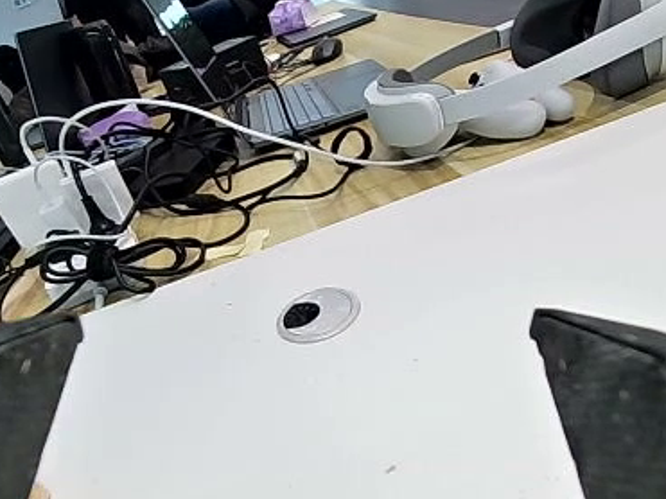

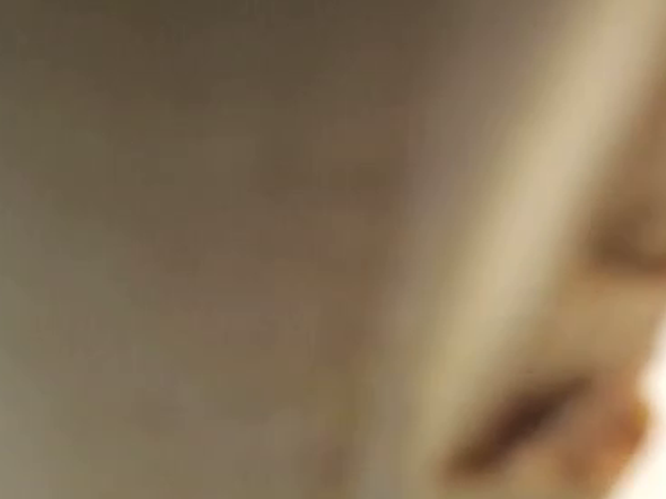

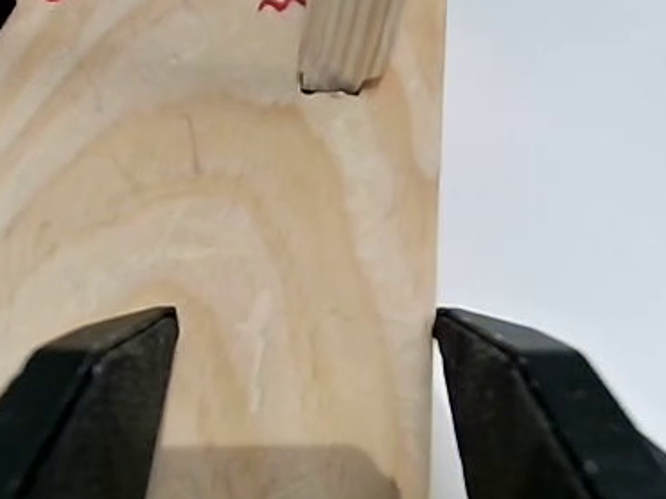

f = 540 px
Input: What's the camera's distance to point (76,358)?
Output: 6.9 cm
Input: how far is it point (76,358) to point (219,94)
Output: 8.9 cm
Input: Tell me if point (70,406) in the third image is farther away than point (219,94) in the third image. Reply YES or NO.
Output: NO
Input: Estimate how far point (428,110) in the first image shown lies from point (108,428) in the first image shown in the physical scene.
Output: 36.6 cm
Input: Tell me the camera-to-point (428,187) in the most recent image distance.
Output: 12.4 cm
